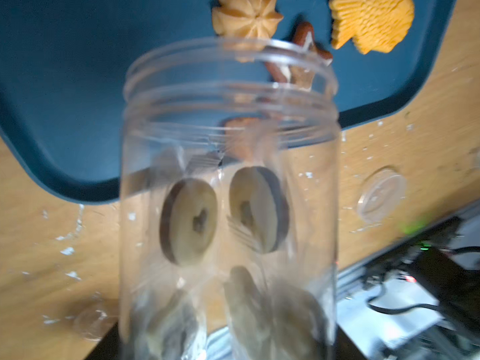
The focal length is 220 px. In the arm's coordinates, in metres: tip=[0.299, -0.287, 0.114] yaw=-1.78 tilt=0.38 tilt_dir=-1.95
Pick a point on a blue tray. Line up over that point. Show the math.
Blue tray: at (39, 40)
Spot straight below the gripper: (174, 181)
Error right in the picture ≈ -0.057 m
Error up in the picture ≈ 0.091 m
Picture right, in the arm's axes = (cos(yaw), sin(yaw)) = (cos(-1.78), sin(-1.78)) = (-0.208, -0.978)
Picture up, in the arm's axes = (-sin(yaw), cos(yaw)) = (0.978, -0.208)
Move = error right × picture right + error up × picture up = -0.057 × (-0.208, -0.978) + 0.091 × (0.978, -0.208) = (0.101, 0.037) m
New position = tip + move = (0.299, -0.287) + (0.101, 0.037) = (0.400, -0.250) m
Length of the move = √(0.101² + 0.037²) = 0.108 m
Lined up already (within 0.02 m)? 0.108 ≥ 0.02, so no
